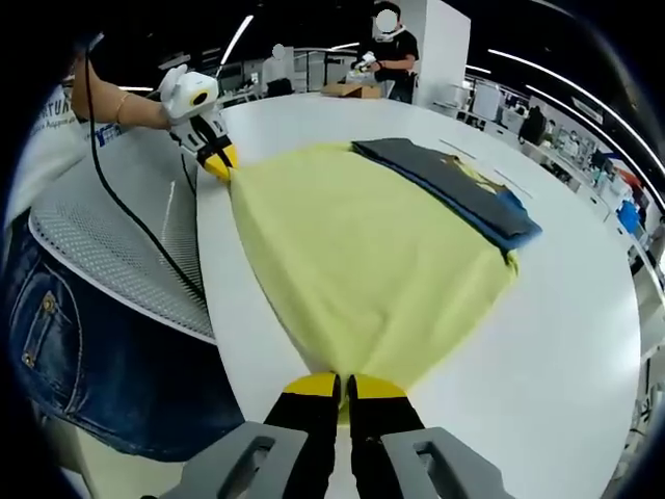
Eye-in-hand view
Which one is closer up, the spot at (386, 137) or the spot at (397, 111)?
spot at (386, 137)

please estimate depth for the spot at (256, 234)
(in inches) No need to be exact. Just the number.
8

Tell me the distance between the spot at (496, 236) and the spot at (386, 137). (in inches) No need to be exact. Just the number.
14

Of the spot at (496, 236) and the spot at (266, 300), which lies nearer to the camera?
spot at (266, 300)

